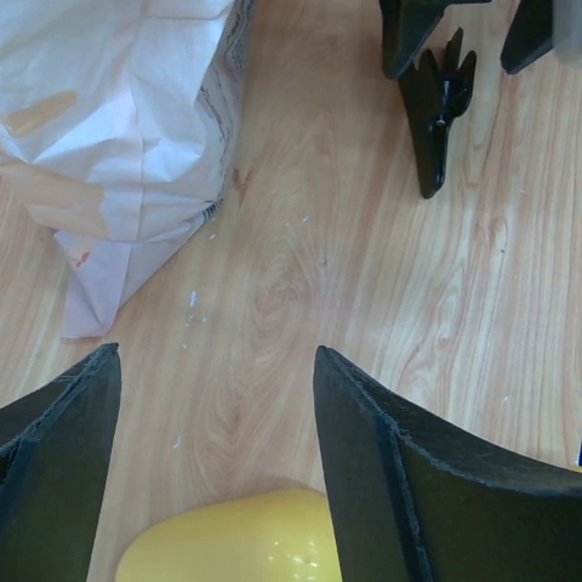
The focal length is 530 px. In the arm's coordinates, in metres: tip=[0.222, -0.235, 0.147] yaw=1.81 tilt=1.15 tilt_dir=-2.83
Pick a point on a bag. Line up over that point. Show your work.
Bag: at (126, 199)
Where the gripper would land: (255, 393)
Error right in the image ≈ -0.044 m
Error up in the image ≈ 0.069 m
Image right, in the arm's axes = (cos(yaw), sin(yaw)) = (cos(1.81), sin(1.81)) = (-0.237, 0.972)
Image up, in the arm's axes = (-sin(yaw), cos(yaw)) = (-0.972, -0.237)
Move = error right × image right + error up × image up = -0.044 × (-0.237, 0.972) + 0.069 × (-0.972, -0.237) = (-0.057, -0.059) m
New position = tip + move = (0.222, -0.235) + (-0.057, -0.059) = (0.165, -0.294) m
Length of the move = √((-0.057)² + (-0.059)²) = 0.082 m
Lined up already (within 0.02 m)? 0.082 ≥ 0.02, so no
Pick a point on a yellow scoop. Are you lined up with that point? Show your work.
Yellow scoop: at (255, 538)
Where the gripper would land: (255, 393)
Error right in the image ≈ 0.002 m
Error up in the image ≈ -0.069 m
Image right, in the arm's axes = (cos(yaw), sin(yaw)) = (cos(1.81), sin(1.81)) = (-0.237, 0.972)
Image up, in the arm's axes = (-sin(yaw), cos(yaw)) = (-0.972, -0.237)
Move = error right × image right + error up × image up = 0.002 × (-0.237, 0.972) + (-0.069) × (-0.972, -0.237) = (0.067, 0.018) m
New position = tip + move = (0.222, -0.235) + (0.067, 0.018) = (0.289, -0.217) m
Length of the move = √(0.067² + 0.018²) = 0.069 m
Lined up (within 0.02 m)? 0.069 ≥ 0.02, so no
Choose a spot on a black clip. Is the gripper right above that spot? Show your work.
Black clip: at (434, 87)
Where the gripper would land: (255, 393)
Error right in the image ≈ 0.098 m
Error up in the image ≈ 0.154 m
Image right, in the arm's axes = (cos(yaw), sin(yaw)) = (cos(1.81), sin(1.81)) = (-0.237, 0.972)
Image up, in the arm's axes = (-sin(yaw), cos(yaw)) = (-0.972, -0.237)
Move = error right × image right + error up × image up = 0.098 × (-0.237, 0.972) + 0.154 × (-0.972, -0.237) = (-0.173, 0.059) m
New position = tip + move = (0.222, -0.235) + (-0.173, 0.059) = (0.049, -0.176) m
Length of the move = √((-0.173)² + 0.059²) = 0.183 m
Lined up (within 0.02 m)? 0.183 ≥ 0.02, so no
